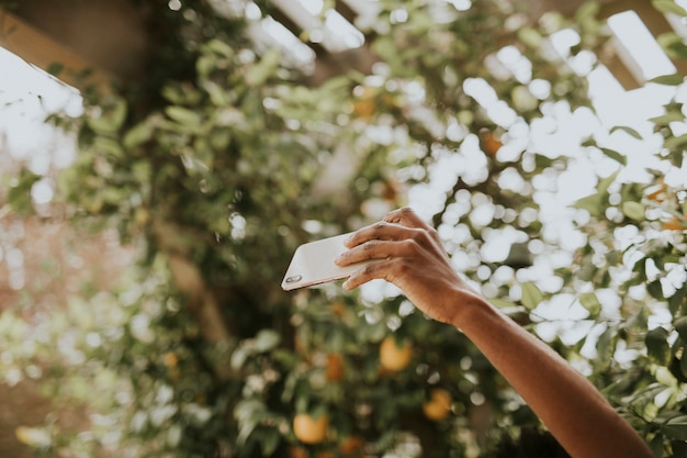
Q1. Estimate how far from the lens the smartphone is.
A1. Approximately 105.7 centimetres.

